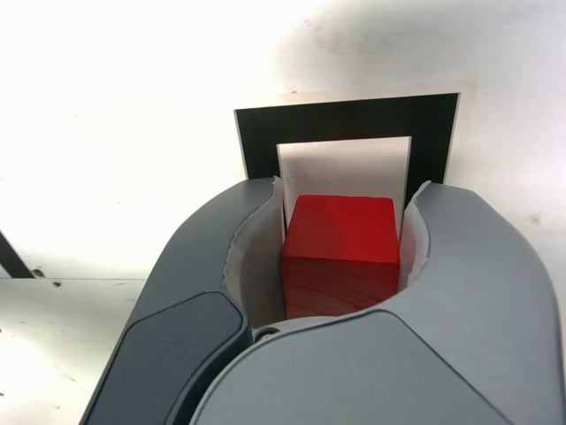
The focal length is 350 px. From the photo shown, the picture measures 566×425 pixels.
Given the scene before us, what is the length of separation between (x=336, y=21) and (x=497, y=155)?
3.74 inches

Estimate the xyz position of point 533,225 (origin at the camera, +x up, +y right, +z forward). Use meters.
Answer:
(-0.006, 0.131, 0.177)

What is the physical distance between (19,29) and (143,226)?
109 millimetres

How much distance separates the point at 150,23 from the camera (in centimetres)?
14.1

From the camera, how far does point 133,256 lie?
8.74 inches

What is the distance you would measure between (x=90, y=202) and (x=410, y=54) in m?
0.18

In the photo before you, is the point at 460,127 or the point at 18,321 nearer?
the point at 460,127

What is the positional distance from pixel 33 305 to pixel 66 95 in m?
0.19

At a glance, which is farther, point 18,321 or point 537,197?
point 18,321

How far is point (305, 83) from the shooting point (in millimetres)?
149

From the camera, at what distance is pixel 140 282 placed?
0.776 ft

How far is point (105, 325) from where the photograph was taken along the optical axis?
0.27 metres

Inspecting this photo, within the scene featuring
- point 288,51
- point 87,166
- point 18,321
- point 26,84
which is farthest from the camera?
point 18,321

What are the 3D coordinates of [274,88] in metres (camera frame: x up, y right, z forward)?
(0.054, -0.003, 0.151)

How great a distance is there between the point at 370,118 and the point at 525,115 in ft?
0.21

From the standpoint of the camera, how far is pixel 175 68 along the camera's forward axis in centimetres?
15.1

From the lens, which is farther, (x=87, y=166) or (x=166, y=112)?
(x=87, y=166)

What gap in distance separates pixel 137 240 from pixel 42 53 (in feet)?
0.35

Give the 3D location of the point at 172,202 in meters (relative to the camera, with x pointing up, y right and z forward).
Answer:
(0.006, -0.061, 0.193)

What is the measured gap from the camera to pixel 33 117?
17.2 centimetres

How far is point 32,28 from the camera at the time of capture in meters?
0.15

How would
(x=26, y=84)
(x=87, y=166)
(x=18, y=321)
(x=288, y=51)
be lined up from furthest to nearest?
(x=18, y=321) → (x=87, y=166) → (x=26, y=84) → (x=288, y=51)

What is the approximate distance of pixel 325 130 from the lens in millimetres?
160
